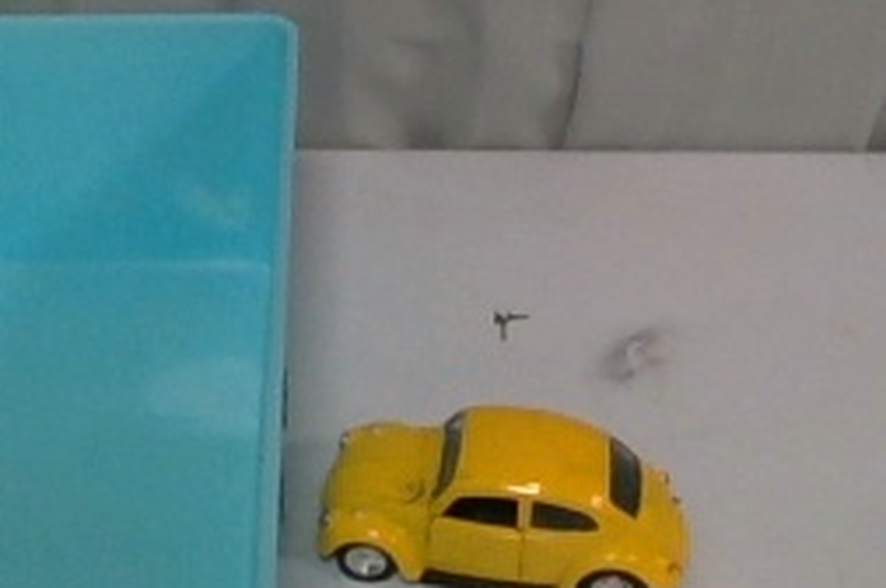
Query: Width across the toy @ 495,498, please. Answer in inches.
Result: ~2.0 inches
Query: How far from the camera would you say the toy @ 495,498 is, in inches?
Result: ~15.2 inches
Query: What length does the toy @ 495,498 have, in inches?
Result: ~4.0 inches
